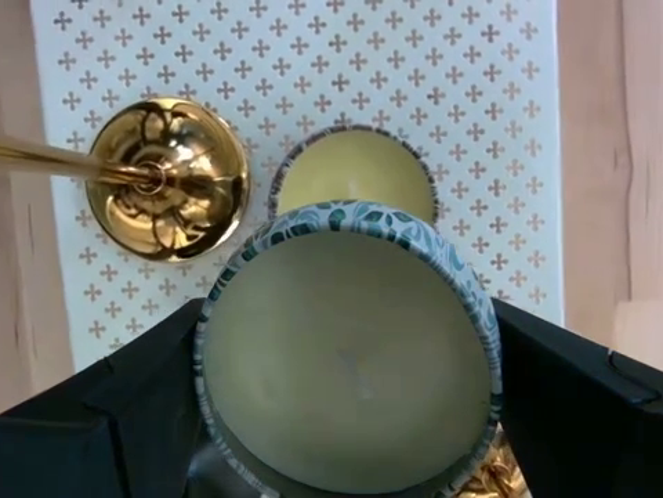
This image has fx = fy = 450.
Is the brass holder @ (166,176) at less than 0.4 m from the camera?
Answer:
yes
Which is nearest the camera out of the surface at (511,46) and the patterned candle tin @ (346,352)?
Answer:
the patterned candle tin @ (346,352)
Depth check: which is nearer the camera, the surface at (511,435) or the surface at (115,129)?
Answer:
the surface at (511,435)
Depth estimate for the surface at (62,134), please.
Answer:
0.182 m
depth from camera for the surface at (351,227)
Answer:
0.077 m
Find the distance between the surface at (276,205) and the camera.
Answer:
0.160 m
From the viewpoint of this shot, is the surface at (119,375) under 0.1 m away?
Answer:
yes
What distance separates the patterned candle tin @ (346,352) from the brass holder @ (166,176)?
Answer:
0.113 m
